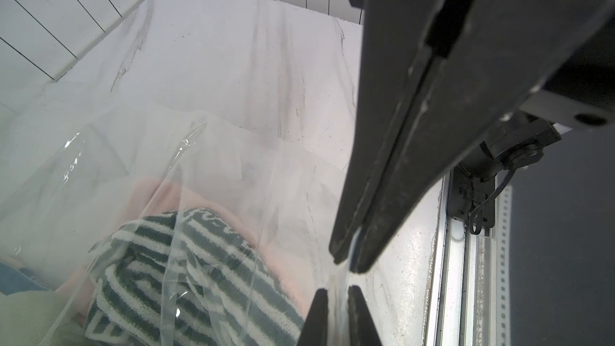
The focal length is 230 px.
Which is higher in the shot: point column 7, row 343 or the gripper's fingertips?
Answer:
The gripper's fingertips
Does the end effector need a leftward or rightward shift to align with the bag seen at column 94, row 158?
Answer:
Left
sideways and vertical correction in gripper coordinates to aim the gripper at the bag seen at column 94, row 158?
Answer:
Left: 35.0 cm, down: 6.1 cm
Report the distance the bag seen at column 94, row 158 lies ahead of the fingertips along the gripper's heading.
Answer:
25.3 cm
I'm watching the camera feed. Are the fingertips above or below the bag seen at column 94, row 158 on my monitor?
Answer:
Below
